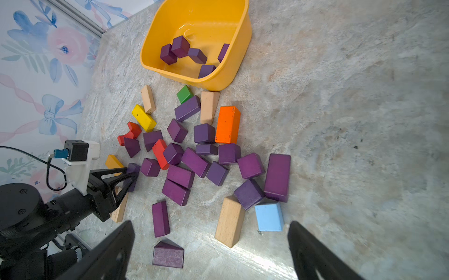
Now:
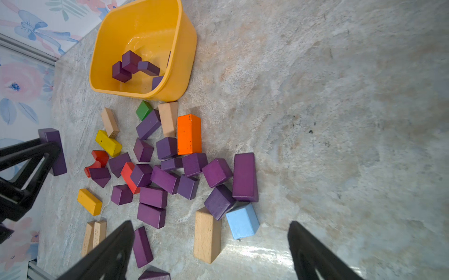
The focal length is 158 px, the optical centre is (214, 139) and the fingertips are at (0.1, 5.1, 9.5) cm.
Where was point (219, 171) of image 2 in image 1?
[254, 165]
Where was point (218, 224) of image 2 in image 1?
[243, 214]
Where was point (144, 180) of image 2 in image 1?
[175, 158]
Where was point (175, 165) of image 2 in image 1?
[210, 151]
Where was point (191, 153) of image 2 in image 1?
[228, 143]
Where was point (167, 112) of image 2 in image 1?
[209, 100]
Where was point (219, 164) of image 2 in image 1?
[256, 159]
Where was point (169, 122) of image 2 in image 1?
[208, 110]
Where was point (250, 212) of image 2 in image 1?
[279, 210]
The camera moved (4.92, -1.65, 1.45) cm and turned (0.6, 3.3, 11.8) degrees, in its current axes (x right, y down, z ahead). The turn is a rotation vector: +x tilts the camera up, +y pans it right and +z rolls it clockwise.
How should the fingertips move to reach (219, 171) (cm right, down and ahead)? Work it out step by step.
Match in image 1: (254, 165)
Lens distortion: small
Without the rotation = (254, 165) rotated by (-0.6, -3.3, -11.8) degrees = (249, 159)
Parallax in x = 249 - 219 = 30 px
Pixels from centre = 249 - 214 = 35 px
Depth = (focal length * move right - pixels from centre * move ahead) / parallax = (158 * 4.92 - 35 * 1.45) / 30 = (777.36 - 50.75) / 30 = 726.61 / 30 = 24.2 cm
Right of the camera ~ 0.7 cm
Down from the camera ~ 4.5 cm
From the fingertips = (right, down, depth) - fingertips = (0.7, 4.5, 24.2) - (0.1, 5.1, 9.5) = (0.6, -0.6, 14.7) cm
Between the fingers? no
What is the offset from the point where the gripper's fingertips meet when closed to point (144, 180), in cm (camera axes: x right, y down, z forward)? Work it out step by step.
Match in image 1: (175, 158)
Lens distortion: small
Without the rotation = (175, 158) rotated by (-0.6, -3.3, -11.8) degrees = (170, 169)
Parallax in x = 170 - 144 = 26 px
Pixels from centre = 170 - 214 = -44 px
Depth = (focal length * move right - pixels from centre * move ahead) / parallax = (158 * 4.92 - (-44) * 1.45) / 26 = (777.36 - (-63.8)) / 26 = 841.16 / 26 = 32.4 cm
Right of the camera ~ -14.3 cm
Down from the camera ~ 7.7 cm
From the fingertips = (right, down, depth) - fingertips = (-14.3, 7.7, 32.4) - (0.1, 5.1, 9.5) = (-14.4, 2.6, 22.9) cm
Between the fingers? no
